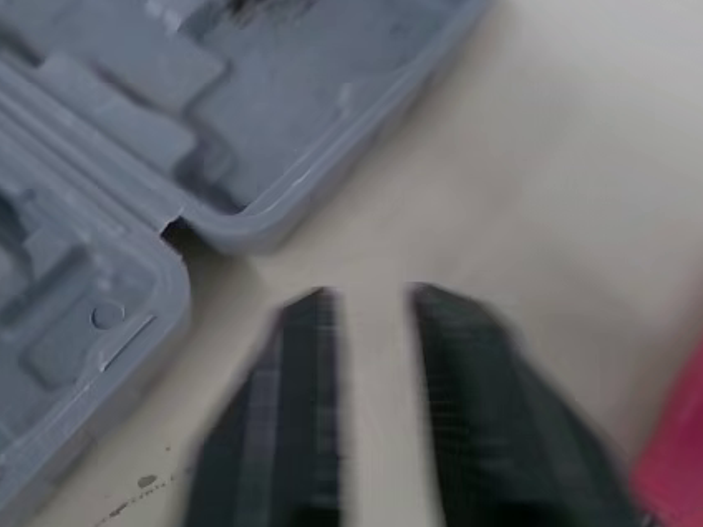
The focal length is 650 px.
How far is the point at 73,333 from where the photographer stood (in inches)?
6.18

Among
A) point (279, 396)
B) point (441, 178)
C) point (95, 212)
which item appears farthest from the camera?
point (441, 178)

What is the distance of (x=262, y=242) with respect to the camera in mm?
167

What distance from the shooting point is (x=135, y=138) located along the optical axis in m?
0.173

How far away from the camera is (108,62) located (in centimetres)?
18.7

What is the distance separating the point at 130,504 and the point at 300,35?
0.144 meters

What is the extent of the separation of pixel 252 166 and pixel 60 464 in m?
0.089

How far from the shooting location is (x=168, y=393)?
15.6 centimetres

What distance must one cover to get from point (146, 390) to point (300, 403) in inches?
3.89

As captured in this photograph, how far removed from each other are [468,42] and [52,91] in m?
0.131

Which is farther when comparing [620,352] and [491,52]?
[491,52]

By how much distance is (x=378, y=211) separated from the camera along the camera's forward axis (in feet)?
0.603

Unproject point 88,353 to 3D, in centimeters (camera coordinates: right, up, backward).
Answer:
(-6.5, -2.2, -15.6)

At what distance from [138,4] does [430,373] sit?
0.172 meters

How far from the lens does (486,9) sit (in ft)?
0.738

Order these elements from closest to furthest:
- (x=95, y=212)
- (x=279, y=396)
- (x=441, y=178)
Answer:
(x=279, y=396)
(x=95, y=212)
(x=441, y=178)

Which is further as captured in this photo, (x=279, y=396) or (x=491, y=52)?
(x=491, y=52)

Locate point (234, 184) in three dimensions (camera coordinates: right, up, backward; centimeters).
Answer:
(-3.1, 2.1, -17.3)

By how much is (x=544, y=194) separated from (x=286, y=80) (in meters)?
0.084

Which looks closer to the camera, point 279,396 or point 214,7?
point 279,396

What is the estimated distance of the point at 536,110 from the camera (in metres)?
0.205

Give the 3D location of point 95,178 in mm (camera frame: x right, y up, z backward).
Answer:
(-66, 22, -165)

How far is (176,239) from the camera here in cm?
16.9
